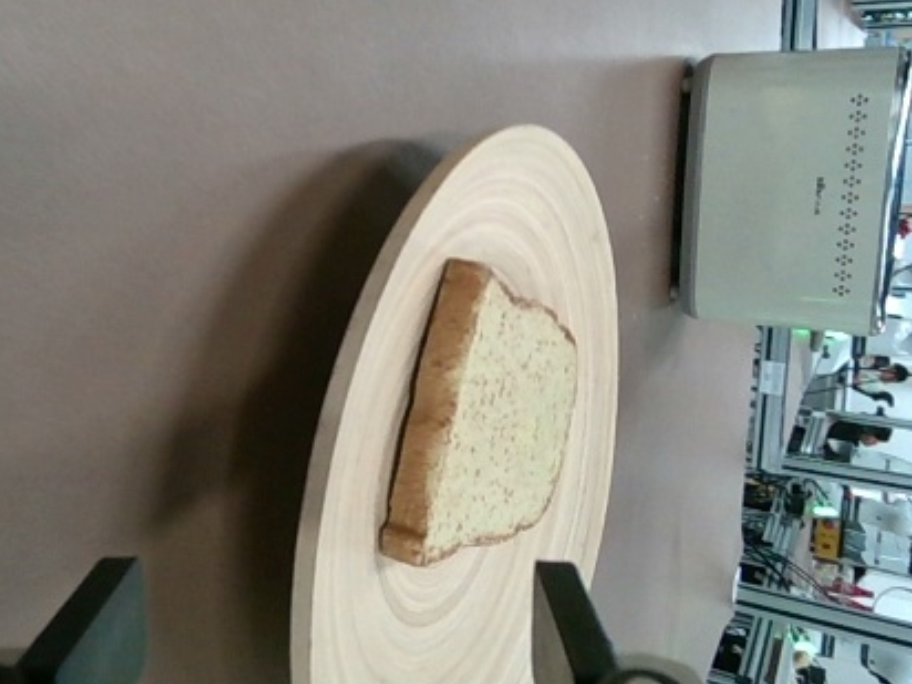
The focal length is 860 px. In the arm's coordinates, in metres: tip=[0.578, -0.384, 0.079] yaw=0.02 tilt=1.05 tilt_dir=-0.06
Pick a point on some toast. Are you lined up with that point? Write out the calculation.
Toast: at (488, 417)
Going straight down, the gripper lands at: (37, 535)
Error right in the picture ≈ 0.187 m
Error up in the picture ≈ -0.015 m, after correcting for the viewing angle (in raw pixels, the point is above the landing spot)
Picture right, in the arm's axes = (cos(yaw), sin(yaw)) = (cos(0.02), sin(0.02)) = (1.000, 0.020)
Picture up, in the arm's axes = (-sin(yaw), cos(yaw)) = (-0.020, 1.000)
Move = error right × picture right + error up × picture up = 0.187 × (1.000, 0.020) + (-0.015) × (-0.020, 1.000) = (0.187, -0.011) m
New position = tip + move = (0.578, -0.384) + (0.187, -0.011) = (0.765, -0.395) m
Distance to move = √(0.187² + (-0.011)²) = 0.187 m
Lined up (within 0.02 m)? 0.187 ≥ 0.02, so no
